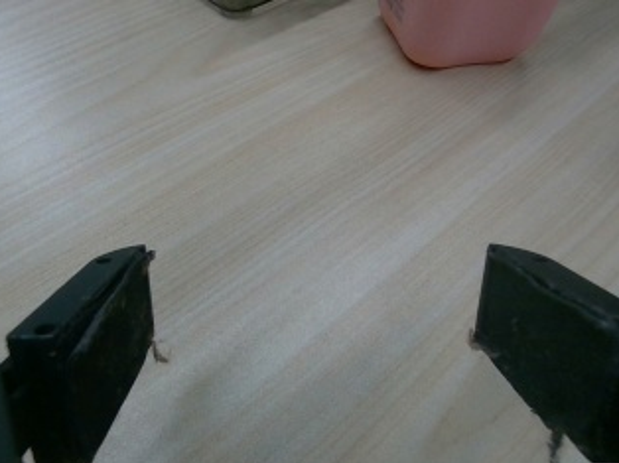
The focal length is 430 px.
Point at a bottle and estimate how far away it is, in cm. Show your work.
Position in the image: (452, 34)
Endpoints: (393, 34), (539, 34)
Size in pixels = 539 - 393 = 146 px
Real size ~ 6.8 cm
Distance from the camera = focal length * real size / size in pixels = 430 * 6.8 / 146 = 20.0 cm
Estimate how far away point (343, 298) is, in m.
0.14
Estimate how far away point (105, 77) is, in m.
0.21
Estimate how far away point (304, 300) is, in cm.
14.0
